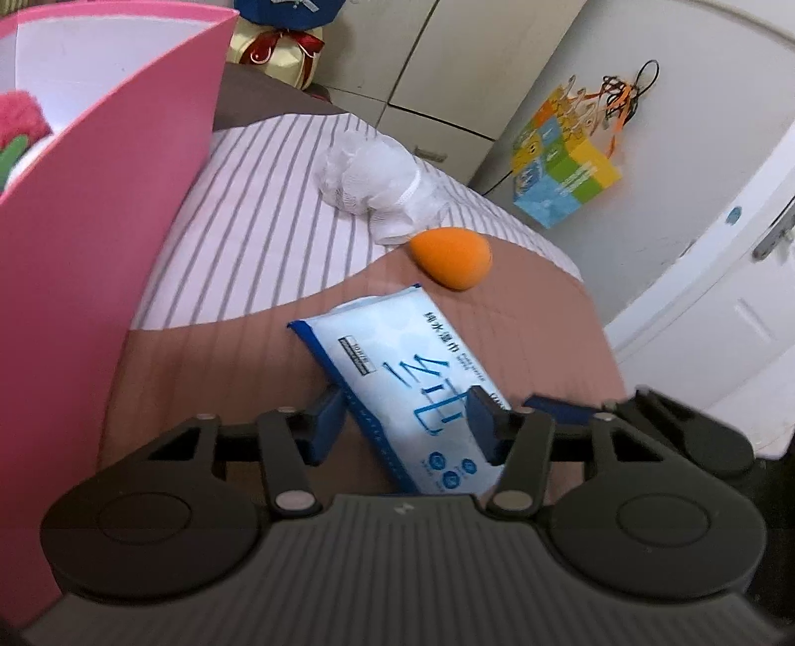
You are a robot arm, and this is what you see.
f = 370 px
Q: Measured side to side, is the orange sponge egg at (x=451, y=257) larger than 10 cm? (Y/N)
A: N
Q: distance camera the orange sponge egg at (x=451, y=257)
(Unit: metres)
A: I'd say 0.223 m.
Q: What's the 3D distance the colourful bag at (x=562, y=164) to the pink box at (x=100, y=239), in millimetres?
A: I'd say 652 mm.
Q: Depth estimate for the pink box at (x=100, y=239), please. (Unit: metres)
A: The camera is 0.087 m from the pink box at (x=100, y=239).
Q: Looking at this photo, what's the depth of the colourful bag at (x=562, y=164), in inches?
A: The colourful bag at (x=562, y=164) sits about 22.4 in away.
